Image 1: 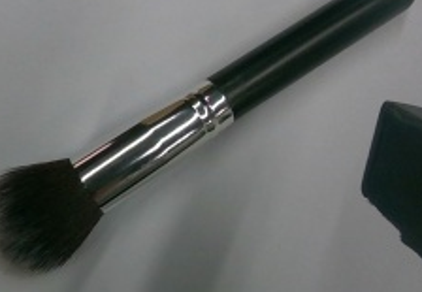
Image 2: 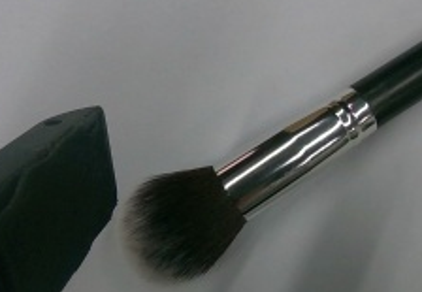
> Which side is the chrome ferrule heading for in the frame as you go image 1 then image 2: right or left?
right
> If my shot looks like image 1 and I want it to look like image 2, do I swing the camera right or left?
left
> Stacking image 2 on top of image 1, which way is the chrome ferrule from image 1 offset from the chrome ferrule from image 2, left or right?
left
